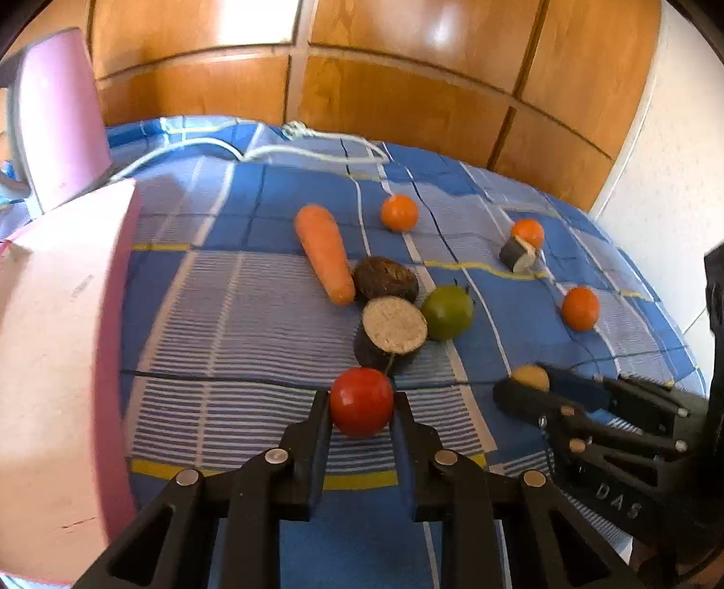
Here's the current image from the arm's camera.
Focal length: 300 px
pixel column 466, row 305 range from camera (mm): 163
pixel column 222, row 400 range from camera (mm): 117
pixel column 430, row 134 range from camera (mm): 457
pixel column 420, row 331 range from camera (mm): 142
pixel column 314, row 177 range from camera (mm): 291
pixel column 507, row 522 range from camera (mm): 56
